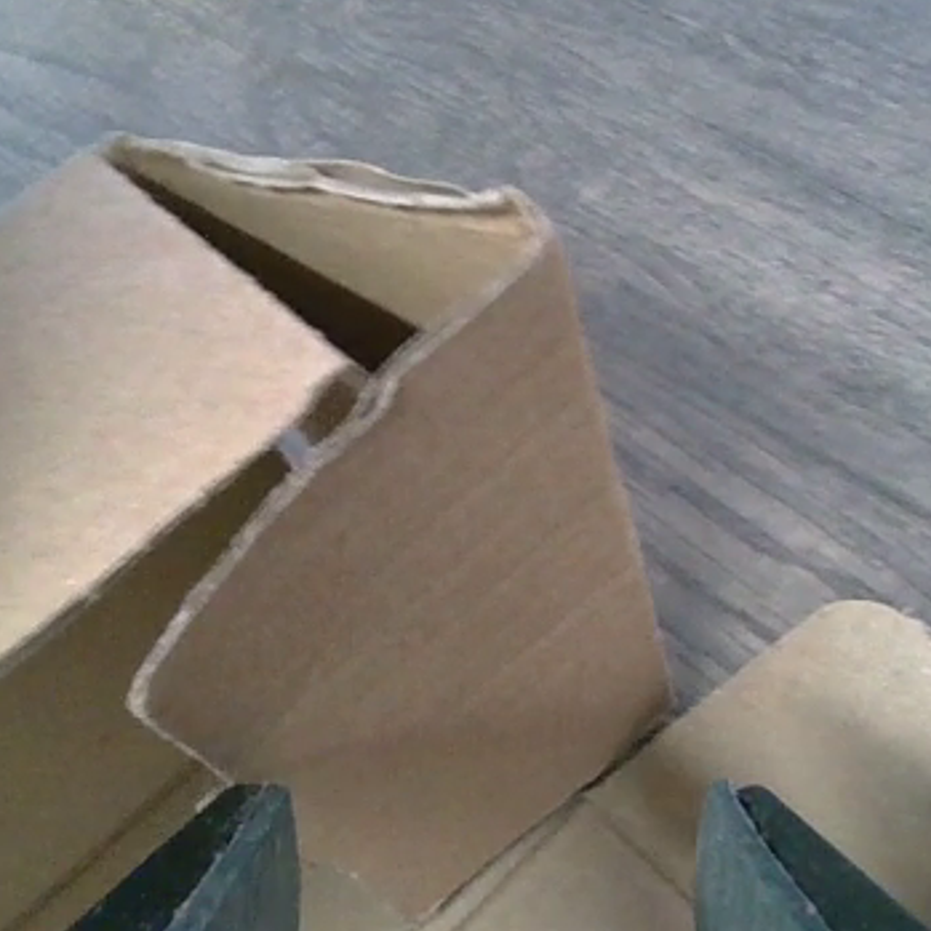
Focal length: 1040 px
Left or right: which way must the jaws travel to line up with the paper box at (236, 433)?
left
